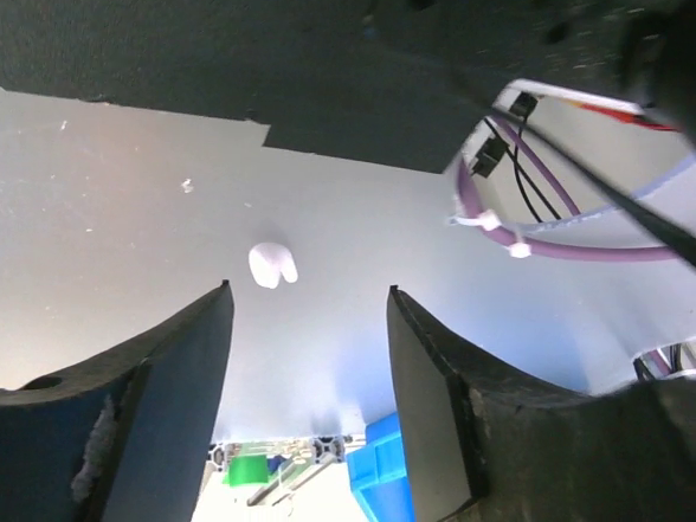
What's the spacing between the jaw tips and the blue bin at column 379, row 481? A rough figure will do.
About 0.32 m.

